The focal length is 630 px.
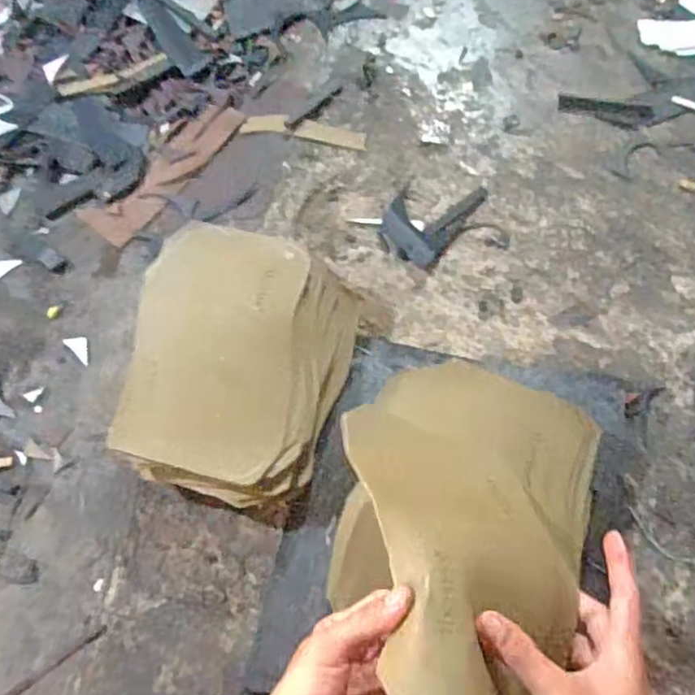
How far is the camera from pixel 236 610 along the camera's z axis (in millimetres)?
591

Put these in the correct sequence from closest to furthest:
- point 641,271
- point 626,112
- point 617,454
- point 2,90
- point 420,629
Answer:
point 420,629 < point 617,454 < point 641,271 < point 626,112 < point 2,90

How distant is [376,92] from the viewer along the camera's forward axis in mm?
850

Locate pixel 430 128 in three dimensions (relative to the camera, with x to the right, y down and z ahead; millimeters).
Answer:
(111, -293, 820)

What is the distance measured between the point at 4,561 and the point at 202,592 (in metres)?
0.225

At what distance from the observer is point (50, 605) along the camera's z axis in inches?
24.37

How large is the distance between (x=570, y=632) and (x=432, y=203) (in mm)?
499

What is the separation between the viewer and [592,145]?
2.604 ft

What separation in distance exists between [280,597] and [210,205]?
47.5 centimetres

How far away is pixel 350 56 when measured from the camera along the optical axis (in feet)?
2.882

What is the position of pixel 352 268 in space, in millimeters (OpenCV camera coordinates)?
(6, -95, 746)

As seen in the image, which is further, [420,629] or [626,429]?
[626,429]

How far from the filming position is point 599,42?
870 millimetres

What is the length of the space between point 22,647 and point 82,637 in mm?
66

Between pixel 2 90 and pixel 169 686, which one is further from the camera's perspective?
pixel 2 90

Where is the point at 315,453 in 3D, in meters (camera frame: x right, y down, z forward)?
(-0.031, 0.103, 0.629)

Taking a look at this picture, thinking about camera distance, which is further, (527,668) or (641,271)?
(641,271)

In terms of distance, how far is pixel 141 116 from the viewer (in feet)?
2.939

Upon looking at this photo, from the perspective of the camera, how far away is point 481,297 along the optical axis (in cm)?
72.0

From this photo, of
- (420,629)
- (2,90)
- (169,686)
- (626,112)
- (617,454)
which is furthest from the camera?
(2,90)

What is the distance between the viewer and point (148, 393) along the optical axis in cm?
62.2

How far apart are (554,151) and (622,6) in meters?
0.302

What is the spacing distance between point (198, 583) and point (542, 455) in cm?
33.7
